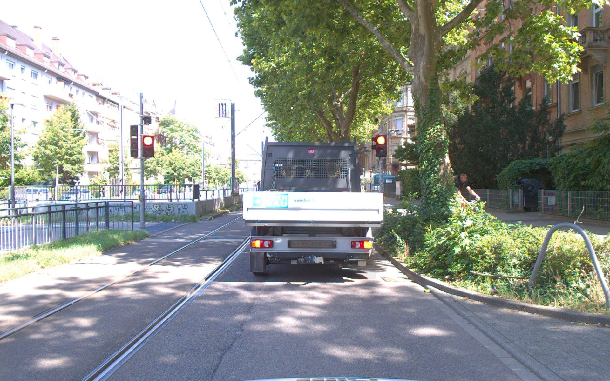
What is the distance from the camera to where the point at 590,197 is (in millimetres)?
18298

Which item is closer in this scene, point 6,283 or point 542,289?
point 542,289

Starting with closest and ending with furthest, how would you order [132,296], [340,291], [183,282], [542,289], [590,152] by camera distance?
[542,289] → [132,296] → [340,291] → [183,282] → [590,152]

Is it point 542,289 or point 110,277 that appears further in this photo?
point 110,277

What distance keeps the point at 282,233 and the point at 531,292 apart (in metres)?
3.87

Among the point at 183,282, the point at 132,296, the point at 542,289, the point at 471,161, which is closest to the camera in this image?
the point at 542,289

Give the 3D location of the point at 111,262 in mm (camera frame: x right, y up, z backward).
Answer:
(-3957, -1425, -10239)

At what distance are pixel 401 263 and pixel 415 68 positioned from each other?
5.45m

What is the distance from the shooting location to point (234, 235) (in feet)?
50.7

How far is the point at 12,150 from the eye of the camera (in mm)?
37394

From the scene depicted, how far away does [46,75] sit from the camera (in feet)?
211

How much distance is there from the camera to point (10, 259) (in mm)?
9437

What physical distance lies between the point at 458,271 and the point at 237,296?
10.8 ft

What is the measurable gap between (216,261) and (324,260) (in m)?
2.65

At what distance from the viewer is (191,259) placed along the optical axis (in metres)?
10.6

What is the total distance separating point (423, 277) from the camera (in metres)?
8.06

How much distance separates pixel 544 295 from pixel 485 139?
68.6ft

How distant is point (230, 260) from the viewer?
10.3 metres

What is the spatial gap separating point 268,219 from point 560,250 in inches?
157

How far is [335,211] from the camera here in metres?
7.63

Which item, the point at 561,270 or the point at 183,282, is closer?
the point at 561,270

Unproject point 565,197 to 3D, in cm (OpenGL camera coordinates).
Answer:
(928, -35, -1858)

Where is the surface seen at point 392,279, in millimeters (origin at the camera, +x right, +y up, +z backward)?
(1362, -1448, -8481)
